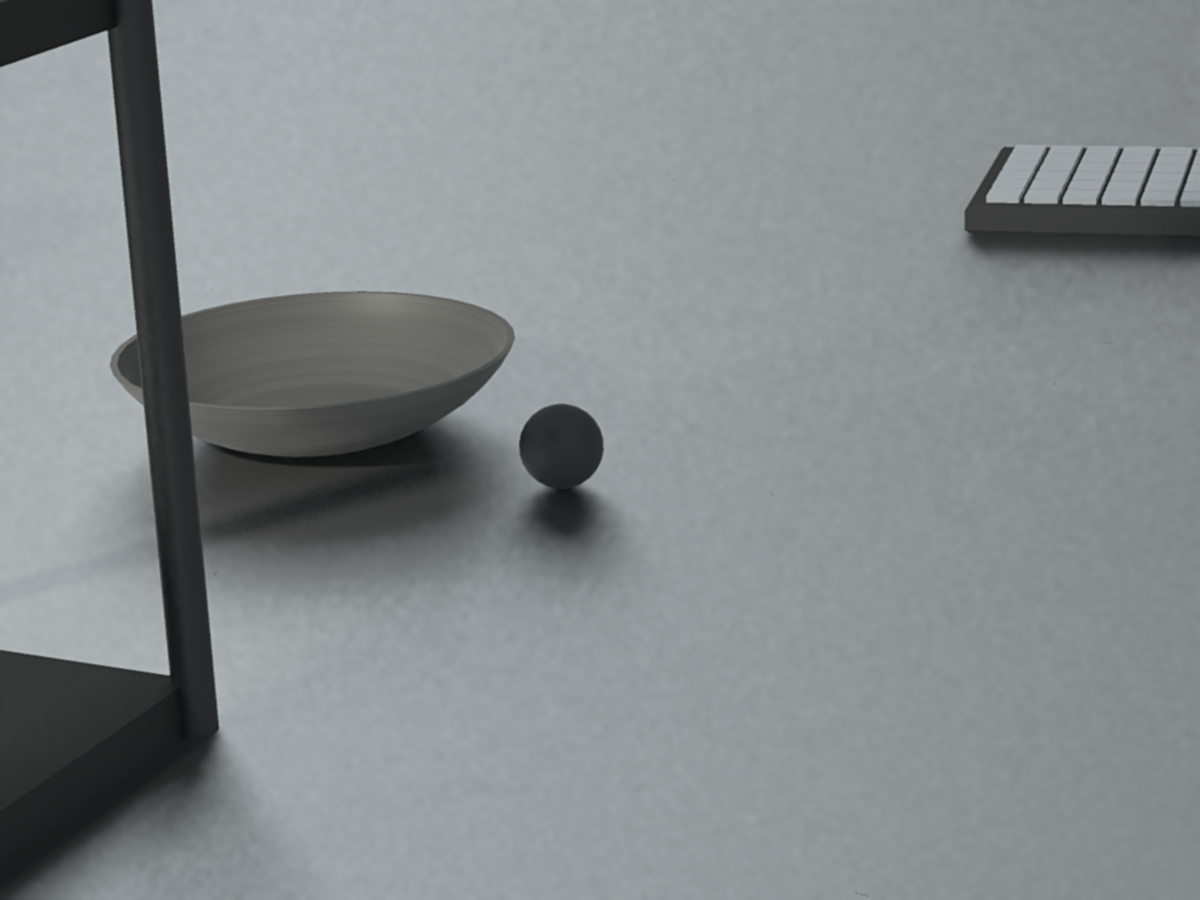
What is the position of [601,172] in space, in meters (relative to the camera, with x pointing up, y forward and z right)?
(0.152, 1.705, 0.001)

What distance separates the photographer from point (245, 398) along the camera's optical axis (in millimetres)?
1330

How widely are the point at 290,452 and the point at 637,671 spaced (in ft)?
0.855

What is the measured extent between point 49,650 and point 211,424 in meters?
0.175

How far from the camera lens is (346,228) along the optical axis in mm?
1614

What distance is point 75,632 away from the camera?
1.094 m

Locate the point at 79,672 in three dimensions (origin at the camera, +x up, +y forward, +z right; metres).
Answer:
(-0.072, 1.012, -0.169)

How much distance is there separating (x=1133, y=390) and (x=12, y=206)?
67.8 cm

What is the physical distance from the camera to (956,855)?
89.7cm

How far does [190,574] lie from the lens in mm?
984

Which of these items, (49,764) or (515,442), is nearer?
(49,764)

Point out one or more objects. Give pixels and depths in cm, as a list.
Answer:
- ball [561, 446]: 119.5 cm

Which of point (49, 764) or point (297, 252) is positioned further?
point (297, 252)

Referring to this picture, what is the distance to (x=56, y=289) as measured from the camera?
1.527 m

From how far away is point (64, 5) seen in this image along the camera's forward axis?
2.963ft

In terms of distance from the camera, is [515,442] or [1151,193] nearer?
[515,442]

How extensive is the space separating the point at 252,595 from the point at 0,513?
0.148 metres

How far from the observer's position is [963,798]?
93.3 cm
